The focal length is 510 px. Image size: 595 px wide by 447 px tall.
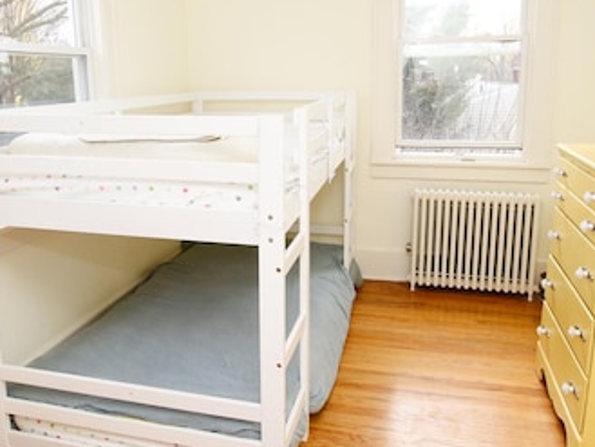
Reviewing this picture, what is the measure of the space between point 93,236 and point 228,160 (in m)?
1.25

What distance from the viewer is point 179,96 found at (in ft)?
9.41

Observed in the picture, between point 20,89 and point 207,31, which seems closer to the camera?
point 20,89

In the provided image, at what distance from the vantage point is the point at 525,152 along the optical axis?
300 centimetres

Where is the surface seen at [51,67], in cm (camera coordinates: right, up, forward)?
(-107, 68, 213)

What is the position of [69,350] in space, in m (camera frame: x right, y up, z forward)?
(-0.91, -0.49, 2.06)

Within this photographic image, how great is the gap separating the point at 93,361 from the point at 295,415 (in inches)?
32.1

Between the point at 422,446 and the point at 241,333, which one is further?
the point at 241,333

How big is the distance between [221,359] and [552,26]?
2.44 metres

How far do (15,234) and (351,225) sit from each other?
1.93 meters

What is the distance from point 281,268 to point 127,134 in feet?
1.83

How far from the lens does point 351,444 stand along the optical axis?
1854mm

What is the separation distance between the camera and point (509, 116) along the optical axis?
3.03m

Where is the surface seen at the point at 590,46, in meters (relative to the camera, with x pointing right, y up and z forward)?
(1.59, 0.98, 2.80)

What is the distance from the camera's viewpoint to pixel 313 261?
301 cm

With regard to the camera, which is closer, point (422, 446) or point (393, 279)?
point (422, 446)

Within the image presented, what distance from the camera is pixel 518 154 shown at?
307 centimetres

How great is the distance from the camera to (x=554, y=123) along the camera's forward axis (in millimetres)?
2934

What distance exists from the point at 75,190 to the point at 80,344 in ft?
2.93

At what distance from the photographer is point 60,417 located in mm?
1688

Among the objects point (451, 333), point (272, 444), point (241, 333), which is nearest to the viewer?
point (272, 444)

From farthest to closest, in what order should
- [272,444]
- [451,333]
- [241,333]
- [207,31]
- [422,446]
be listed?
[207,31] → [451,333] → [241,333] → [422,446] → [272,444]

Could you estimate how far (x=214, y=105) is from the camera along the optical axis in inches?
130
